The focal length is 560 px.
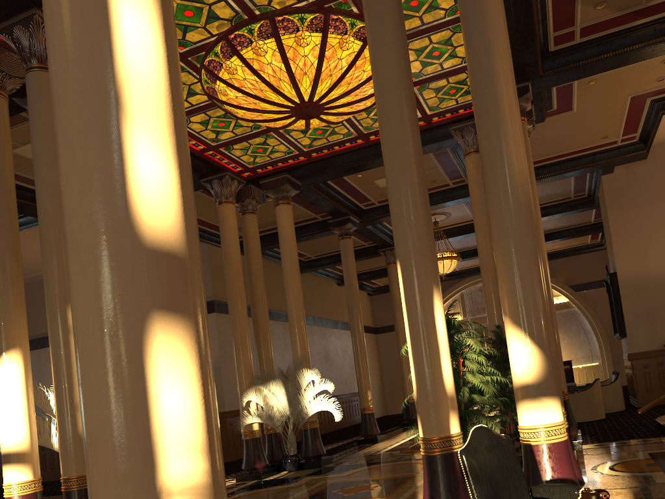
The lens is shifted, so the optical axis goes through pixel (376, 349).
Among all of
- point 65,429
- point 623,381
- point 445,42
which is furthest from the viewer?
point 623,381

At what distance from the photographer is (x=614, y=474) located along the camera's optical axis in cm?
654

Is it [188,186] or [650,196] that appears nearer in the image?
[188,186]

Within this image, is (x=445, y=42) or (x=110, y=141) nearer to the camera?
(x=110, y=141)

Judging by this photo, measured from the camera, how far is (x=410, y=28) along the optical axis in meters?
7.73

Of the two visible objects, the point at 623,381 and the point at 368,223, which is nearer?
the point at 368,223

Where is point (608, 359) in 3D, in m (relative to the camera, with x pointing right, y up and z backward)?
(9.98, -0.41, -24.29)

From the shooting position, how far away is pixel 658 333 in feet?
45.3

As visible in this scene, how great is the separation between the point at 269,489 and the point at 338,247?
37.2 feet

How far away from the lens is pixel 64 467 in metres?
5.88

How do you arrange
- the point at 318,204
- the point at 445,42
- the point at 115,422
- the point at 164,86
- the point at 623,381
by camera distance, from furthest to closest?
the point at 623,381
the point at 318,204
the point at 445,42
the point at 164,86
the point at 115,422

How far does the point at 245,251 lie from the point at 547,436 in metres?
8.86

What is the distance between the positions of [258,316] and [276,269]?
7.68m

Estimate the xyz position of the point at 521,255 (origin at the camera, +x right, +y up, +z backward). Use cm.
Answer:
(113, 74, -443)

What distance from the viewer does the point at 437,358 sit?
15.3ft

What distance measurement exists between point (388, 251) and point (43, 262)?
43.5 feet

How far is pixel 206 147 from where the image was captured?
10357 mm

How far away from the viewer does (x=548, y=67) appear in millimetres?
8944

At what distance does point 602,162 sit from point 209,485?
46.4 ft

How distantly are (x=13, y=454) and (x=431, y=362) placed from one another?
475 centimetres

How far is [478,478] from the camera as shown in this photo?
2.94m

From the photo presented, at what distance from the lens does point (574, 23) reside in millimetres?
8186

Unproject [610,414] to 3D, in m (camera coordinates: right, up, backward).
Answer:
(5.49, -1.50, -13.24)
